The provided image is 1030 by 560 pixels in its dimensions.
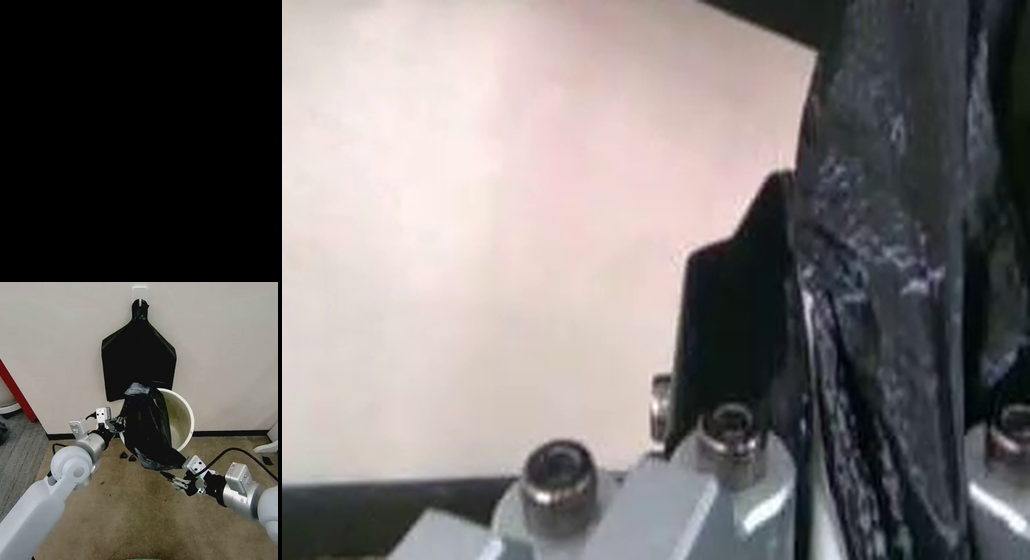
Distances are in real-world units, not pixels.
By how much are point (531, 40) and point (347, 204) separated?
101 mm

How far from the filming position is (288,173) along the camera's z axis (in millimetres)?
374

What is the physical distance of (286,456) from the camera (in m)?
0.487

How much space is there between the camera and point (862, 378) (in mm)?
97

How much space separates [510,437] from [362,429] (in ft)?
0.271

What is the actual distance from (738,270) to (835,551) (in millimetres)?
30

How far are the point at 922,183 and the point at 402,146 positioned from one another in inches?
12.28

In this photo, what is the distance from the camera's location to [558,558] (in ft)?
0.288

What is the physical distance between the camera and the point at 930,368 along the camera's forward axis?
0.310ft

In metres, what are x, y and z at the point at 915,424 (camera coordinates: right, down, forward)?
(0.029, 0.012, 0.093)

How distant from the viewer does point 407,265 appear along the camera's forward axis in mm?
421

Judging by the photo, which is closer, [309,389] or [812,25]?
[812,25]

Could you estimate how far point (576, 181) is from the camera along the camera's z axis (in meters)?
0.414

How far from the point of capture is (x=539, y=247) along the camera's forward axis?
17.11 inches

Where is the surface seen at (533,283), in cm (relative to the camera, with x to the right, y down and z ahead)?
(-6.0, 0.1, 45.0)

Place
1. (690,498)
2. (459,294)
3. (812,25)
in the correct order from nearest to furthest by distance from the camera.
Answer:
(690,498) < (812,25) < (459,294)

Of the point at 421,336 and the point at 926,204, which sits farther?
the point at 421,336

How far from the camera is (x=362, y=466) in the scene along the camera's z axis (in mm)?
511

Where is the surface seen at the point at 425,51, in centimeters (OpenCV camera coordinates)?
(-9.0, -6.9, 35.2)

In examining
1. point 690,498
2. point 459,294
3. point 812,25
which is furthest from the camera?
point 459,294

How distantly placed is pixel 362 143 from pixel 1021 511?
1.090ft

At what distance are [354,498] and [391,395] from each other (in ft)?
0.242

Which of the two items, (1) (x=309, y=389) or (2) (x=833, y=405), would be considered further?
(1) (x=309, y=389)
